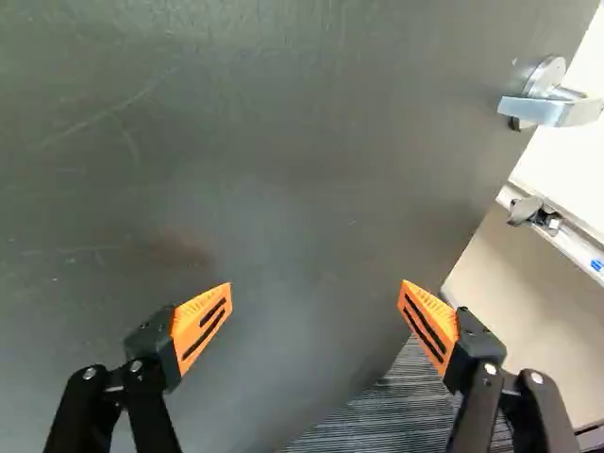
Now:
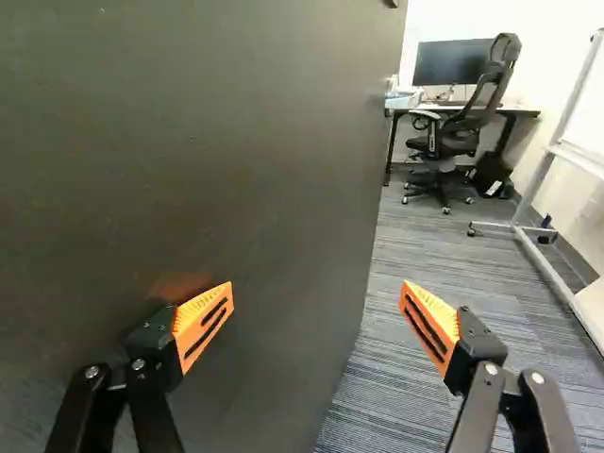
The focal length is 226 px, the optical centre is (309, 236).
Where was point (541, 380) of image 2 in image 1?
on the gripper
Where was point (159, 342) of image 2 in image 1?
on the gripper
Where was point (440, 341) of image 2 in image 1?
on the gripper
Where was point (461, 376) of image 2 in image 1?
on the gripper
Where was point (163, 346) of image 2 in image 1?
on the gripper
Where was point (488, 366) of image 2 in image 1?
on the gripper
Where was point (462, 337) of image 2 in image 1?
on the gripper
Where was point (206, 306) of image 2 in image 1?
on the gripper
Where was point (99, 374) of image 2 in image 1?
on the gripper
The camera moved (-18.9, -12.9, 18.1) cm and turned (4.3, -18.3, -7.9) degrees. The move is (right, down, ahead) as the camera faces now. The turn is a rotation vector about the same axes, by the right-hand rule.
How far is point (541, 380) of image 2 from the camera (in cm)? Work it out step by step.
Same point in image 1: it moves with the camera, so can't triangulate
Depth by eye: about 9.5 cm
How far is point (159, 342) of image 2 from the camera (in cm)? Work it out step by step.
Same point in image 1: it moves with the camera, so can't triangulate
Depth by eye: about 11.1 cm
